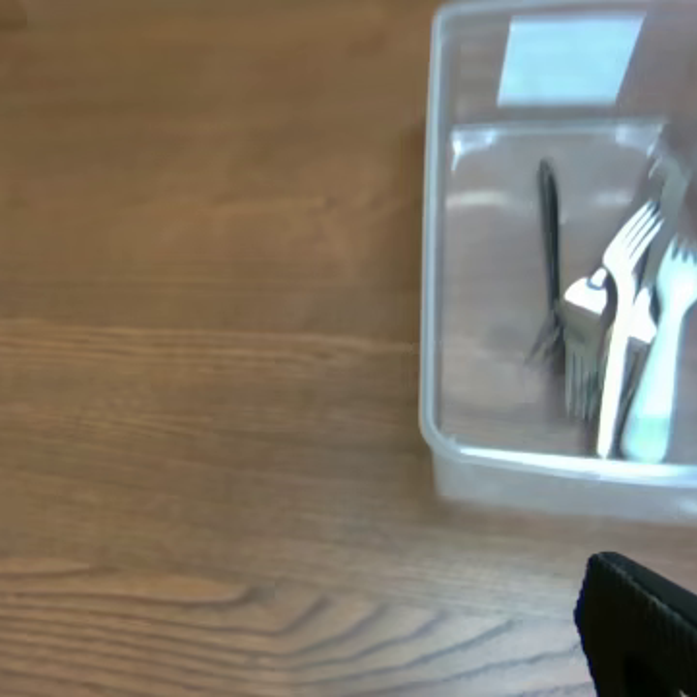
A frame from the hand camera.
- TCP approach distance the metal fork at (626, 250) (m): 0.305
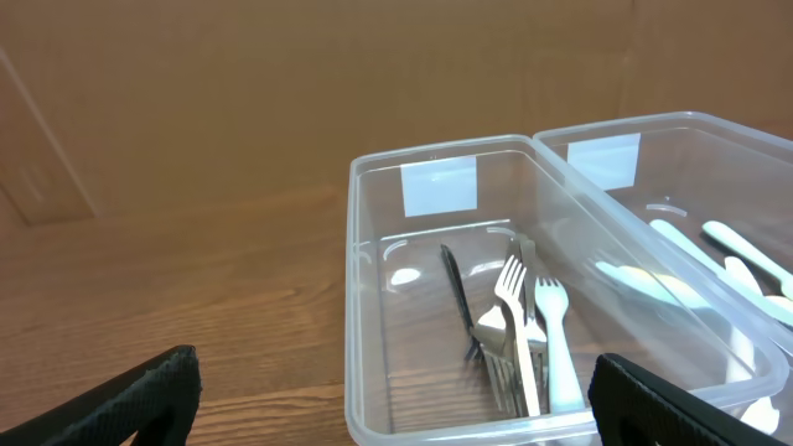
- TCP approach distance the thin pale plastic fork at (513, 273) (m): 0.235
